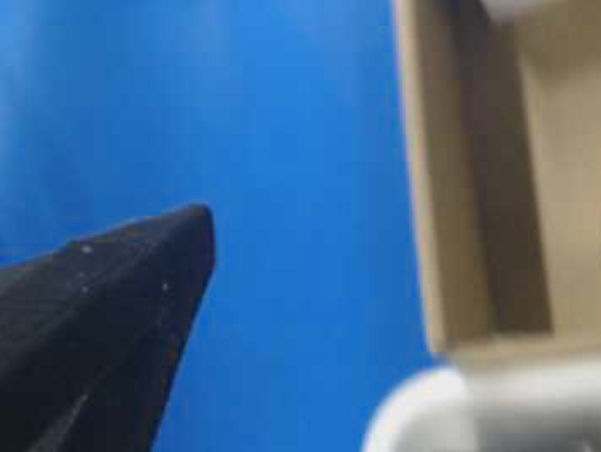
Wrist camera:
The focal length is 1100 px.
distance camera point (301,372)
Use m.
About 0.415 meters from the camera.
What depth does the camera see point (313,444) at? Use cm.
40.7 centimeters or so.
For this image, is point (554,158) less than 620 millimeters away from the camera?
yep
